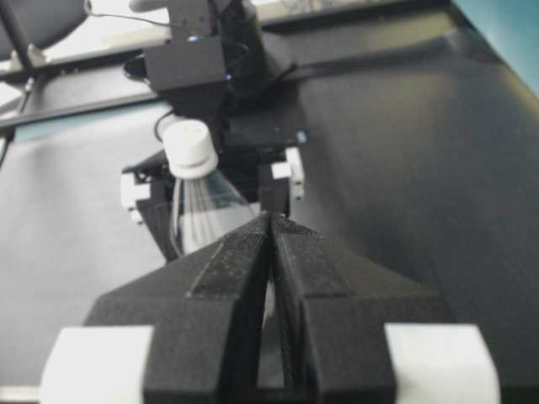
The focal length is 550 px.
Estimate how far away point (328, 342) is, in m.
0.08
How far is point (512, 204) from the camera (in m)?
0.55
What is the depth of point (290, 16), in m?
0.89
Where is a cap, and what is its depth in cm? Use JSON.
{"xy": [191, 149], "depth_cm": 35.5}
